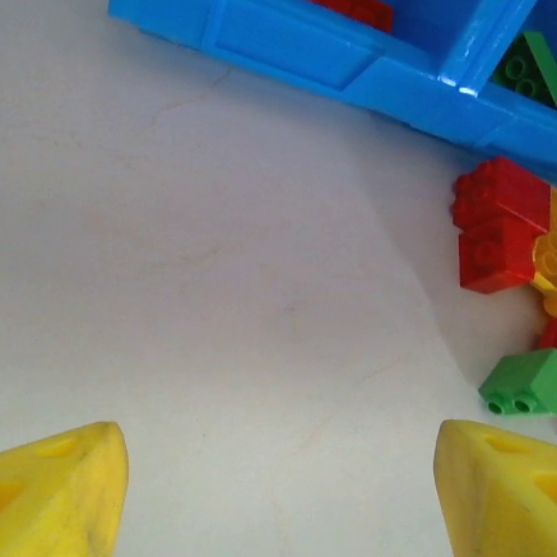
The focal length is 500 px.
If the hand keeps moving straight where it points, how far until the fingertips are level with the small green studded plastic brick located at (530, 383) in cm? Roughly is fine.
about 11 cm
Horizontally speaking, is the small green studded plastic brick located at (530, 383) right of the tool tip?
yes
